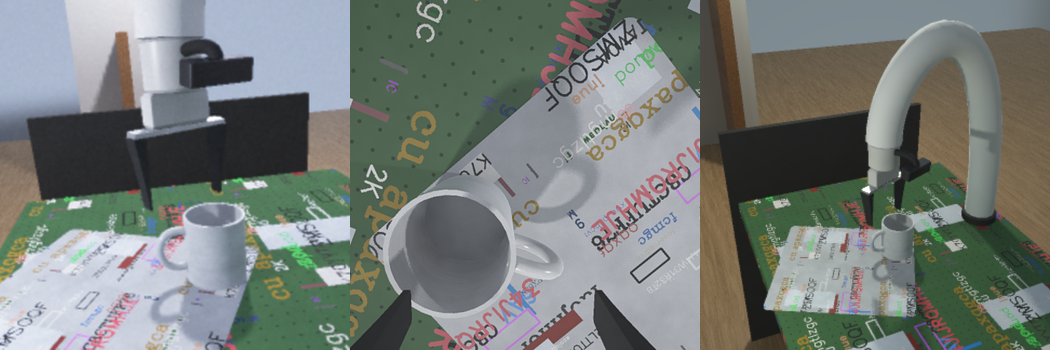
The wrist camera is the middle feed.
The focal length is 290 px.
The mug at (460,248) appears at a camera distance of 240 millimetres.
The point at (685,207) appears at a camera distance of 255 millimetres.
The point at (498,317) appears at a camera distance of 253 millimetres.
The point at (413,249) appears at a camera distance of 199 millimetres.
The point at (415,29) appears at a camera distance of 224 millimetres.
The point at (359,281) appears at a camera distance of 241 millimetres.
